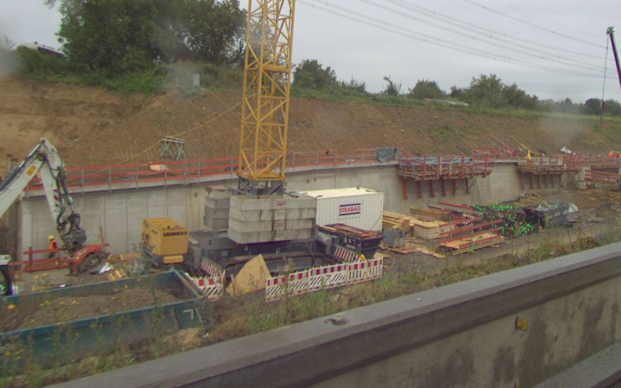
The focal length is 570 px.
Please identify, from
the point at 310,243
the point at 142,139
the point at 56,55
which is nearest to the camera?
the point at 310,243

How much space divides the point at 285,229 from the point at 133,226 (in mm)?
12609

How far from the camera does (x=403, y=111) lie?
6366cm

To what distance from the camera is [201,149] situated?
42.1 meters

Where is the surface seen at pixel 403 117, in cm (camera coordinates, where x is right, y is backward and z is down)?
(1041, -6232, -820)

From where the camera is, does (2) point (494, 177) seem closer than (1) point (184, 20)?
Yes

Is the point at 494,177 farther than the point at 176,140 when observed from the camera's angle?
Yes

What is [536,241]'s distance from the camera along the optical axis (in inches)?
1418

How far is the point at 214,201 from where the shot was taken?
89.8ft

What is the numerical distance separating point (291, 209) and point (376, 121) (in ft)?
110

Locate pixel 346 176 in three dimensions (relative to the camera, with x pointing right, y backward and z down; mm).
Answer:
(2915, -45476, -1377)

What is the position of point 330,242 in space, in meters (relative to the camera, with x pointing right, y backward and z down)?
(1.05, -28.63, 2.29)

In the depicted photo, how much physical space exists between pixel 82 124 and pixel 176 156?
1257 centimetres

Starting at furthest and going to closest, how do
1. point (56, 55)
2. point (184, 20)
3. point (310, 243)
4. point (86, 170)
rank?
point (184, 20) → point (56, 55) → point (86, 170) → point (310, 243)

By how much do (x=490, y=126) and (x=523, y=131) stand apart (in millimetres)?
8117

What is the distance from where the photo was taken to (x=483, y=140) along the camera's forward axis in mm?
66117

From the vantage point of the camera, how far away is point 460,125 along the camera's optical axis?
67712 millimetres

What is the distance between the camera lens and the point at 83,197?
32765mm

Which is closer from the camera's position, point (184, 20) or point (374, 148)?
point (374, 148)

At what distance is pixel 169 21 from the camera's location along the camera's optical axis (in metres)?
62.6

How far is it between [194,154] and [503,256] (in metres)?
22.0

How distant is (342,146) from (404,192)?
6.71 meters

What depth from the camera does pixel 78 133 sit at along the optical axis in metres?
46.7
